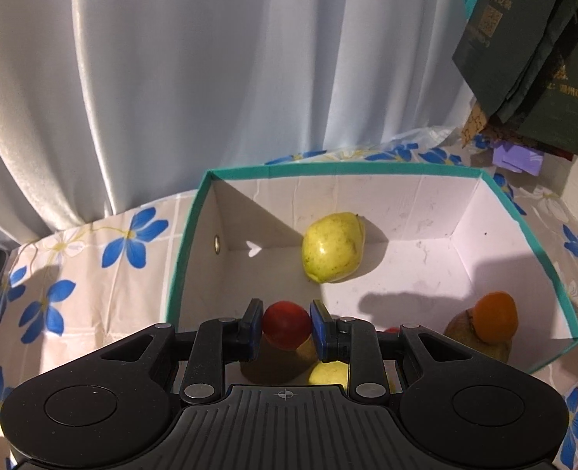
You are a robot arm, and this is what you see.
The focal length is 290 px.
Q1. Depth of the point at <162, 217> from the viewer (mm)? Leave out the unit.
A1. 364

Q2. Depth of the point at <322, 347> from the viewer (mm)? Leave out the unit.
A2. 98

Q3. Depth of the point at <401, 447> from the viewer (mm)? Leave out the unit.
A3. 43

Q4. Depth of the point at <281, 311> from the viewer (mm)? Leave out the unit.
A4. 130

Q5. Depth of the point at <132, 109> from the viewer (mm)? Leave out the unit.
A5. 282

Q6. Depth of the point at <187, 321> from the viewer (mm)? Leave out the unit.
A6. 175

